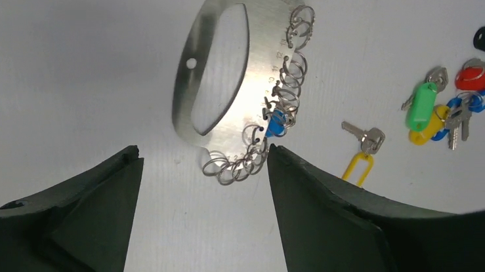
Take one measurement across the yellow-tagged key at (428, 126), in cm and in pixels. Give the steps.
Actual size ≈ 4.8 cm
Edges: (412, 142), (448, 108)
Size in the image = √((448 - 412)² + (142 - 108)²) = 50 px
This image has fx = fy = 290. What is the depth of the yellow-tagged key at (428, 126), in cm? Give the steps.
Distance from the camera = focal length · actual size / size in the image = 290 · 4.8 / 50 = 27.8 cm
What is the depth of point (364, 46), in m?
0.24
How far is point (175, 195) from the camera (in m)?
0.25
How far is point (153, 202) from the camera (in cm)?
24.4
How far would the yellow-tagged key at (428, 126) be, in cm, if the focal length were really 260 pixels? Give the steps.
Distance from the camera = focal length · actual size / size in the image = 260 · 4.8 / 50 = 25.0 cm
